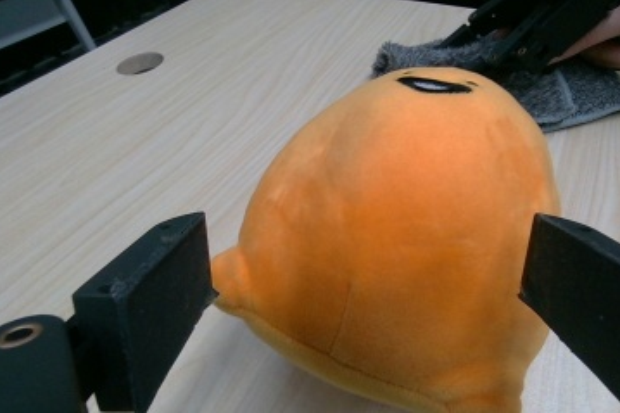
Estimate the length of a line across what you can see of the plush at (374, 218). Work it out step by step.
True span: about 8.1 cm
Edge pixels: (261, 179), (522, 271)
Apparent span = sqrt((522 - 261)^2 + (271 - 179)^2) = 277 px
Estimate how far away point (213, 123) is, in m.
0.31
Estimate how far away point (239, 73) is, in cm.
36.9
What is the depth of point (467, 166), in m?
0.09
